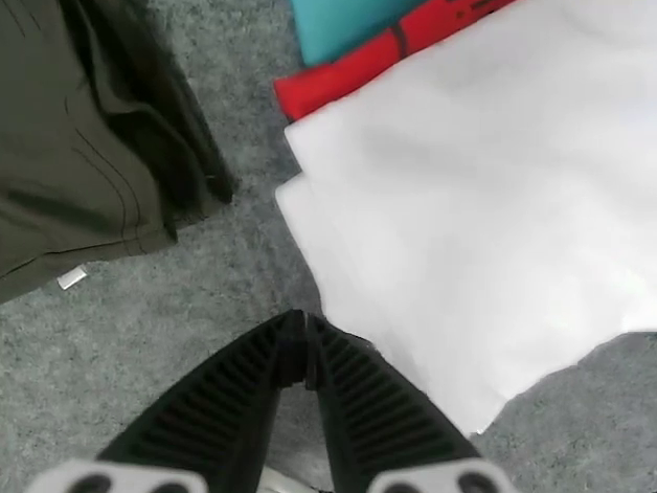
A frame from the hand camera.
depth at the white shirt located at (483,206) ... 6.3in.
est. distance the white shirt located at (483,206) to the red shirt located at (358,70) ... 2.5in.
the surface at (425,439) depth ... 3.4in.
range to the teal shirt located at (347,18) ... 6.7in.
